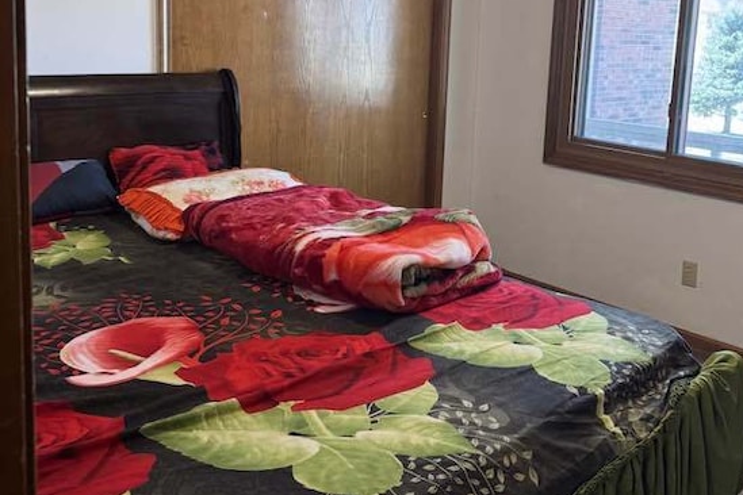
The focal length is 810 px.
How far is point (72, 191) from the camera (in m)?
2.72
